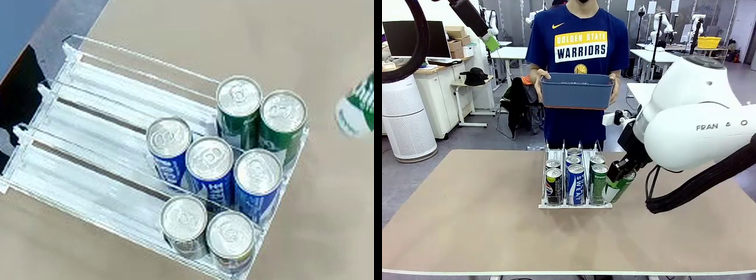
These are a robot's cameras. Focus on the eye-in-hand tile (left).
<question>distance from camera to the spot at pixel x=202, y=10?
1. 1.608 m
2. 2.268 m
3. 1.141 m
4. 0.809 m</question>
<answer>4. 0.809 m</answer>
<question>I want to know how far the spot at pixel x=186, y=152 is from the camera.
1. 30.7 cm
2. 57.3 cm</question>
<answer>2. 57.3 cm</answer>
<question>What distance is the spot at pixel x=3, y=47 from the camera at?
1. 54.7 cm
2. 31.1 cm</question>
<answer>1. 54.7 cm</answer>
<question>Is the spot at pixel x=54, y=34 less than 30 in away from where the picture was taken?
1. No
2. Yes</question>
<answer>1. No</answer>
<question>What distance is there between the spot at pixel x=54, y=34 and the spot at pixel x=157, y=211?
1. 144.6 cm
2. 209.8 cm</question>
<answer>1. 144.6 cm</answer>
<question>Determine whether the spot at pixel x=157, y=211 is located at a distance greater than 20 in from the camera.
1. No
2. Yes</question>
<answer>2. Yes</answer>
